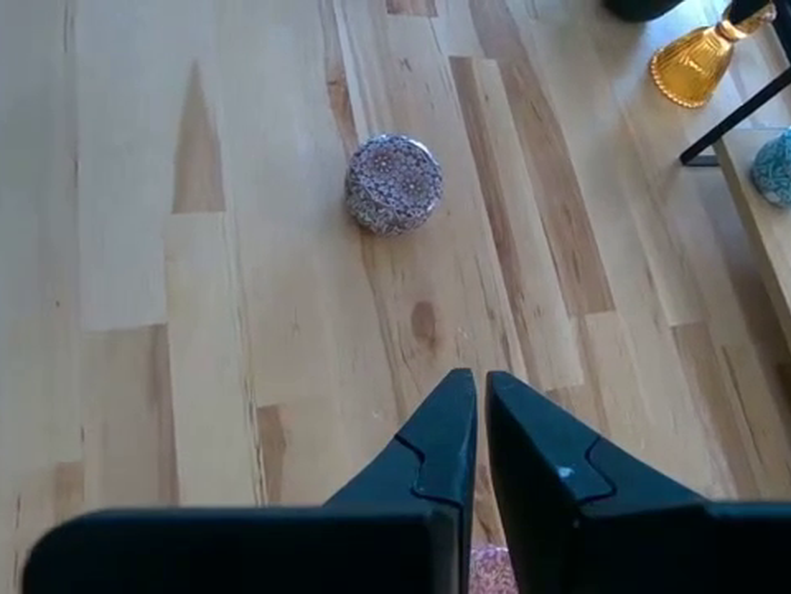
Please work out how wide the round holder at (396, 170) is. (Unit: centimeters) About 6.1 centimeters across.
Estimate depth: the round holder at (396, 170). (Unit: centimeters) Estimated at 34.4 centimeters.
